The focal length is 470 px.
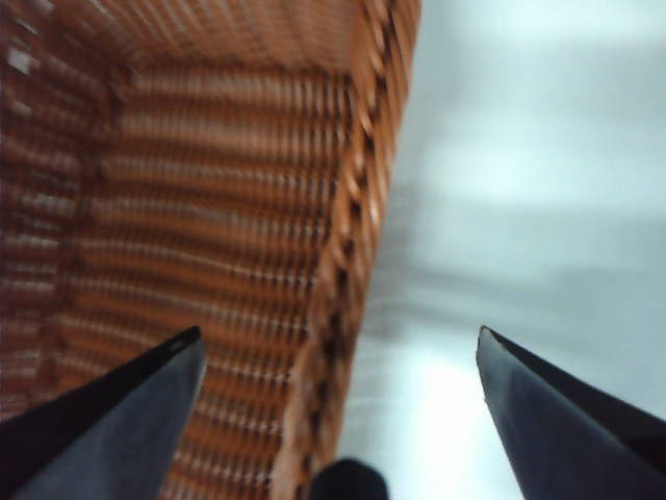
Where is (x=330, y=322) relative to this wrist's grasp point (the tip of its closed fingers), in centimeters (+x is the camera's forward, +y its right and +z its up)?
(2.9, -0.4, 0.0)

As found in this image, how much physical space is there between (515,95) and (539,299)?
8.4 centimetres

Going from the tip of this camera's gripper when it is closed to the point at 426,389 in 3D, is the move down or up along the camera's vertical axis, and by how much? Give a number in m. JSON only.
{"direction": "down", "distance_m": 0.033}

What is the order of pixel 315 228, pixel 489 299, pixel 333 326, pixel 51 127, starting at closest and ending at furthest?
pixel 333 326 < pixel 489 299 < pixel 315 228 < pixel 51 127

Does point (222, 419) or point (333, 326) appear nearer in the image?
point (333, 326)

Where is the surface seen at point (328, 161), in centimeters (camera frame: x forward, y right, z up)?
(21.1, -0.6, 3.9)

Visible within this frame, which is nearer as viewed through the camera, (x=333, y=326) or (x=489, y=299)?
(x=333, y=326)

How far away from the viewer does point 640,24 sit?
0.18 meters

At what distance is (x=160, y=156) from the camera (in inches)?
9.21

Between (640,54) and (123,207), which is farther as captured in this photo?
(123,207)

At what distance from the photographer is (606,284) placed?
17.8 centimetres

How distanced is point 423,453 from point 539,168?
0.13 meters

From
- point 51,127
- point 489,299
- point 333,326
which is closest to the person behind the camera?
point 333,326

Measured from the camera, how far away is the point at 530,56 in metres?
0.19

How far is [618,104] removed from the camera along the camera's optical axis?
0.592ft

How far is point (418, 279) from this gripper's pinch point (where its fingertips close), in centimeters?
7.6

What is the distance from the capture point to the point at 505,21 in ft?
0.65

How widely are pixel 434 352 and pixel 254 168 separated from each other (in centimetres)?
11.6

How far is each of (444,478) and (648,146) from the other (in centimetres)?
15.2

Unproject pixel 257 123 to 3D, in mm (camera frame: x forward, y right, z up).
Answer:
(220, -39, 59)

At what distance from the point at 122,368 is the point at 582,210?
0.547 feet

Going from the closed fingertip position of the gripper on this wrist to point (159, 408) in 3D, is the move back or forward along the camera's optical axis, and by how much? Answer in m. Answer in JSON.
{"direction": "back", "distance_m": 0.031}

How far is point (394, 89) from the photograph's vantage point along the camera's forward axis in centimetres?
16.4

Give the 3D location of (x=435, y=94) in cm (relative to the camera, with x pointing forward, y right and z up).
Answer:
(20.5, 4.1, 6.7)

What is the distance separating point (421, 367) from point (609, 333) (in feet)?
0.24

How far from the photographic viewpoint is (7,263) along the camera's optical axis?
0.22 m

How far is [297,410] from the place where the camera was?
16.5 centimetres
